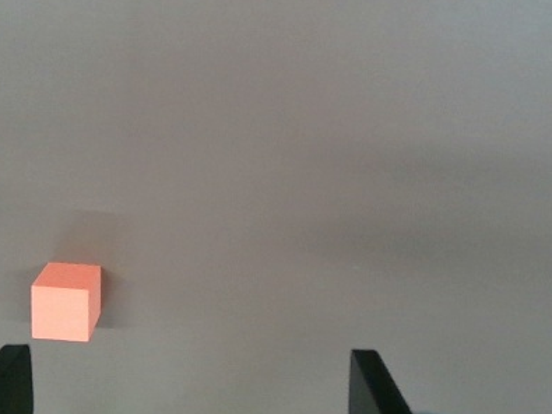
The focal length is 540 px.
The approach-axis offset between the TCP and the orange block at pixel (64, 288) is 39.2 cm.
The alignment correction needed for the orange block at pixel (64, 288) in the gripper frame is 16.0 cm left and 12.0 cm down.
